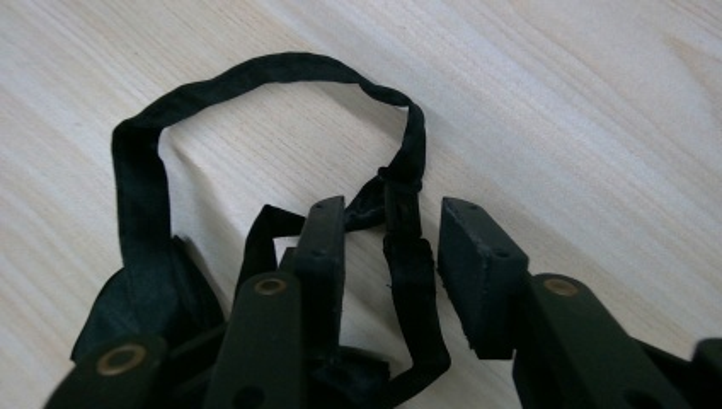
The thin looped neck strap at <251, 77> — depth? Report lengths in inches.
I'd estimate 4.9 inches.
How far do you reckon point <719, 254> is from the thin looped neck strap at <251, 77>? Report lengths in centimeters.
Estimated: 16.2 centimeters.
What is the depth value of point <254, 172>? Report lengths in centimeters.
I'd estimate 12.9 centimeters.
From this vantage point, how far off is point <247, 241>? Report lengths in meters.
0.101 meters.
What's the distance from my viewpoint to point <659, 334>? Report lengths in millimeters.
It's roughly 117 millimeters from the lens.
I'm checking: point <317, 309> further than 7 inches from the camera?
no
